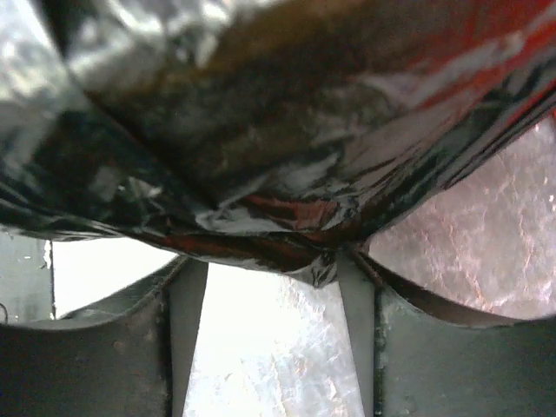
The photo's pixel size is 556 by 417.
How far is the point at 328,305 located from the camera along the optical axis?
0.263m

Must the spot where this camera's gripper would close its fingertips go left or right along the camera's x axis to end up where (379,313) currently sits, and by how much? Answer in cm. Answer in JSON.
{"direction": "right", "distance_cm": 3.0}

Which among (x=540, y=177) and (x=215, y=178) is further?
(x=540, y=177)

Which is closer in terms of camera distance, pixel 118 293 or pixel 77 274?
pixel 118 293

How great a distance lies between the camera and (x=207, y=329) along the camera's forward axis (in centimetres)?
27.3

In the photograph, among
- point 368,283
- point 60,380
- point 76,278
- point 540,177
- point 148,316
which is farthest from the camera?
point 76,278

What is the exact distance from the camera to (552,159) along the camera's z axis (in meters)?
0.253

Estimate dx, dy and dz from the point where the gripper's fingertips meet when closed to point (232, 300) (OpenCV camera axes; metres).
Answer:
(-0.033, 0.055, 0.124)

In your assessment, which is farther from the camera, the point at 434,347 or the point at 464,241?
the point at 464,241

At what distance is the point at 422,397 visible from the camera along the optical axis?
0.071 metres

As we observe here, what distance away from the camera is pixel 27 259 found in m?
0.304

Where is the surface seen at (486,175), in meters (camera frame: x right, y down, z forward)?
(0.161, -0.027, 0.259)

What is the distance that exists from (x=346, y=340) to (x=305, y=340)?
31 mm

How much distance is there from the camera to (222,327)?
27.2 cm

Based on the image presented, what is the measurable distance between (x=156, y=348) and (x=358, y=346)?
6.7 centimetres

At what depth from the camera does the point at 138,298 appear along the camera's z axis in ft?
0.286

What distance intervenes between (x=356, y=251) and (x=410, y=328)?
0.059 m

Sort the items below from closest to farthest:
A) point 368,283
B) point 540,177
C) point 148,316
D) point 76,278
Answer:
point 148,316, point 368,283, point 540,177, point 76,278

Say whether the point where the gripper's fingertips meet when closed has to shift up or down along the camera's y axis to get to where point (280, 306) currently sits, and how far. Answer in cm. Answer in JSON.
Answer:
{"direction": "down", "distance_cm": 5.8}

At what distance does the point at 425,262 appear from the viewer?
0.842 feet

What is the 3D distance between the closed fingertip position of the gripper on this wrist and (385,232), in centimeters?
14.2

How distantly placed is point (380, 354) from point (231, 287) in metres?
0.195

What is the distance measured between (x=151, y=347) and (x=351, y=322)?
74 millimetres

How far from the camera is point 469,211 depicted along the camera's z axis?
10.12 inches

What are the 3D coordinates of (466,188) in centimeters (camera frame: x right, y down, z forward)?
(14.6, -1.7, 25.9)

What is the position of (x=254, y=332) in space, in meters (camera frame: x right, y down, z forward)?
(-0.018, 0.097, 0.268)
